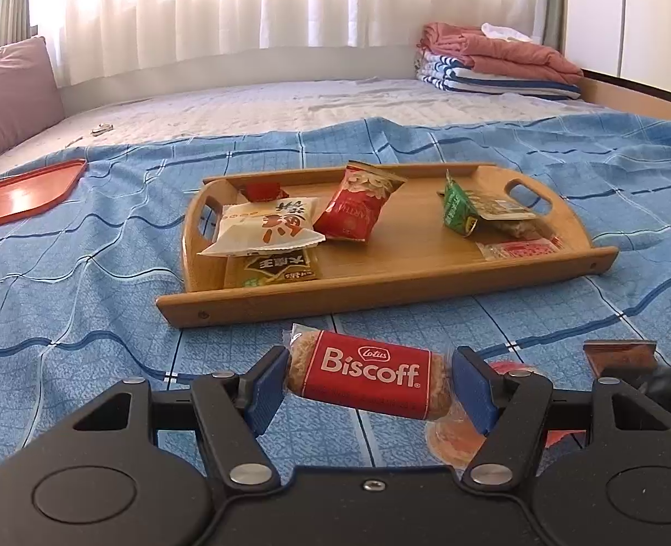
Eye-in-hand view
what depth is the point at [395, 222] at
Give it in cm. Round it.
39 cm

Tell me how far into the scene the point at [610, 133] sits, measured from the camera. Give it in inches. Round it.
31 in

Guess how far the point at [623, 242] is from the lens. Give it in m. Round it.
0.35 m

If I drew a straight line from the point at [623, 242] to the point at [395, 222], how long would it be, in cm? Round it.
25 cm

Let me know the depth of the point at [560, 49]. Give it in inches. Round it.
55 in

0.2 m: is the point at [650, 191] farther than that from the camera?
yes

